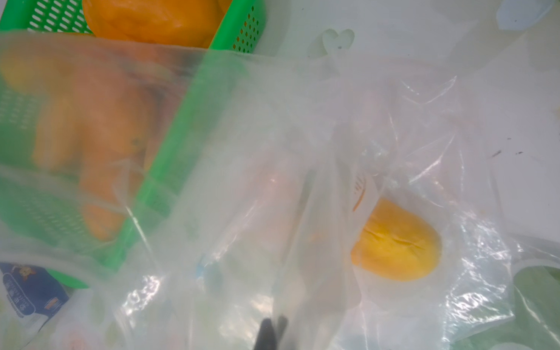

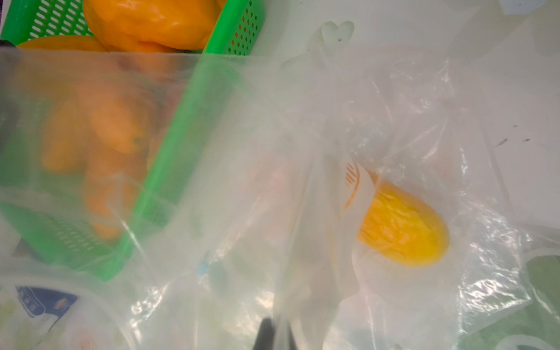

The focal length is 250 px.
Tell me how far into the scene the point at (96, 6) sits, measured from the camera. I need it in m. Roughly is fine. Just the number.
0.23
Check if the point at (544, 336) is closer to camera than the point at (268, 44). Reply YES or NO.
YES.
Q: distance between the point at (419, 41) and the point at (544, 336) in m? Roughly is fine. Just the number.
0.26
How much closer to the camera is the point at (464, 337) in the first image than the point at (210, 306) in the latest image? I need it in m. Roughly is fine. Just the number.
0.08
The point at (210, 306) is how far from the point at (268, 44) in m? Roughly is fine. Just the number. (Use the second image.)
0.30
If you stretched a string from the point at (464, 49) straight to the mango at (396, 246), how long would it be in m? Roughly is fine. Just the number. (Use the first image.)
0.19
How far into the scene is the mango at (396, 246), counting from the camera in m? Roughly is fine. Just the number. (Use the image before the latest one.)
0.22
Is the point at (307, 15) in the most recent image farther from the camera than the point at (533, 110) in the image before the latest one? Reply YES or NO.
YES.
